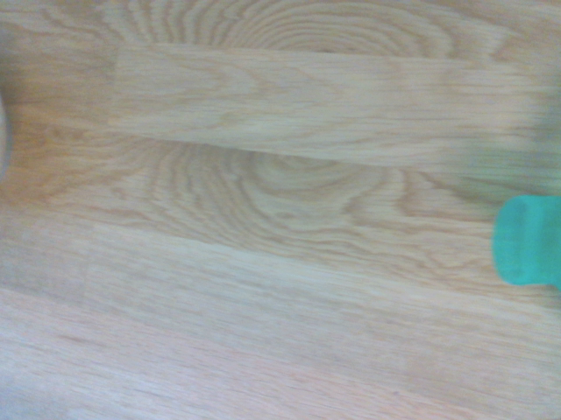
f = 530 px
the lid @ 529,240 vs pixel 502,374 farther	pixel 502,374
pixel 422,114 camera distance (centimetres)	23.7
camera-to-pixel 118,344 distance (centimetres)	29.5
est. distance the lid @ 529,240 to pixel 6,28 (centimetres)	30.3
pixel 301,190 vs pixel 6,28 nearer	pixel 301,190
